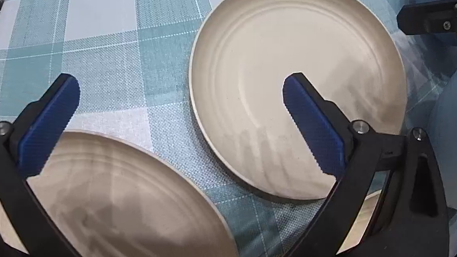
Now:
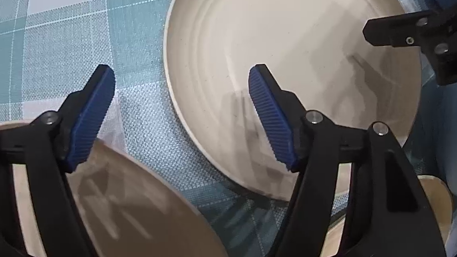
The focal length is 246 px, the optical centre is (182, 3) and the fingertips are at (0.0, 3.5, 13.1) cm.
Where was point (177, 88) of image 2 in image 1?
[199, 107]
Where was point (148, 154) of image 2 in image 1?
[172, 159]
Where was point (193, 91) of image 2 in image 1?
[211, 109]
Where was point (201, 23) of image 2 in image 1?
[219, 54]
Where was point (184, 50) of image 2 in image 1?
[205, 76]
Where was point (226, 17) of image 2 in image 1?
[240, 49]
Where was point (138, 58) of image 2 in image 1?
[165, 82]
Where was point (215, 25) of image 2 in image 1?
[231, 56]
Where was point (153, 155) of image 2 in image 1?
[176, 160]
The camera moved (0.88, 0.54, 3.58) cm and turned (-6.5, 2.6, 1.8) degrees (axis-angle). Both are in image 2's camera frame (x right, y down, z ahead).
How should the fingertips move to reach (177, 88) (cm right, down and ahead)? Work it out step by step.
Same point in image 1: (199, 107)
Lens distortion: too large to triangulate
Depth ≈ 12.8 cm
Right of the camera ≈ -0.3 cm
Down from the camera ≈ 4.6 cm
Offset = (right, down, depth) - fingertips = (-0.3, 4.6, 12.8) - (0.0, 3.5, 13.1) = (-0.3, 1.1, -0.3) cm
Between the fingers? maybe
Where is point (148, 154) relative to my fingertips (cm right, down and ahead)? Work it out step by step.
Same point in image 1: (172, 159)
Lens distortion: too large to triangulate
Depth ≈ 12.6 cm
Right of the camera ≈ -2.0 cm
Down from the camera ≈ 9.0 cm
Offset = (right, down, depth) - fingertips = (-2.0, 9.0, 12.6) - (0.0, 3.5, 13.1) = (-2.0, 5.5, -0.5) cm
Between the fingers? no
